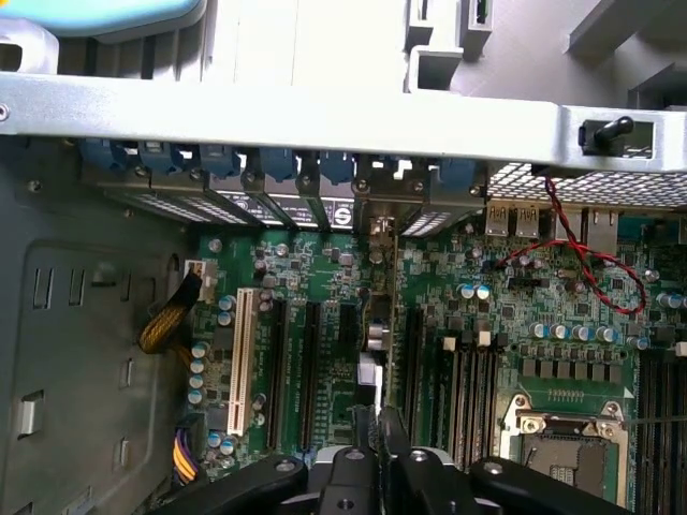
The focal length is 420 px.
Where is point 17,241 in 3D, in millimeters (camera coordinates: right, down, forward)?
(-102, -6, 131)

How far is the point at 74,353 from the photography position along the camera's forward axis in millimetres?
163

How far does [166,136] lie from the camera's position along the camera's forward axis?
4.46 inches

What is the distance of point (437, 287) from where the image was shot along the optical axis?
26.2 centimetres

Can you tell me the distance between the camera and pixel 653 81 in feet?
0.850

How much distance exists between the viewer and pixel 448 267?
0.859 feet

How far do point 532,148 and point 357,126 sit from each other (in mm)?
47

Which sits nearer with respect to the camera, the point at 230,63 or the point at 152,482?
the point at 152,482

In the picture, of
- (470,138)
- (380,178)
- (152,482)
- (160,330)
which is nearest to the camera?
(470,138)

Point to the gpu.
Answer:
(370, 359)

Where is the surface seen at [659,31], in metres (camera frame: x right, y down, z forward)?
(0.208, -0.151, 0.274)

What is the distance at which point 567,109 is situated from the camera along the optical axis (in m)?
0.113

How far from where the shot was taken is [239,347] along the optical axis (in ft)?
0.815

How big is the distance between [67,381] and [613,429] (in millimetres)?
287

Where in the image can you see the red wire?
(581, 249)

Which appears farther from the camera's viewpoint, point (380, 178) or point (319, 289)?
point (319, 289)

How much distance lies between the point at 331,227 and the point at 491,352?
121 millimetres

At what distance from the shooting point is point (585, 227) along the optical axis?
9.17 inches

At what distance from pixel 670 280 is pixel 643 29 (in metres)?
0.165

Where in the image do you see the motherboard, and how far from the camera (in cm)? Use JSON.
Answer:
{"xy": [322, 267], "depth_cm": 26.4}
